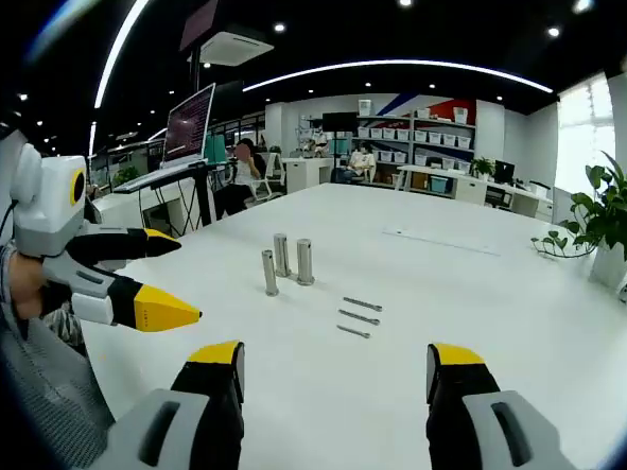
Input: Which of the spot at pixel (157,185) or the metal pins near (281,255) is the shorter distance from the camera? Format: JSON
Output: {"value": "metal pins near (281,255)"}
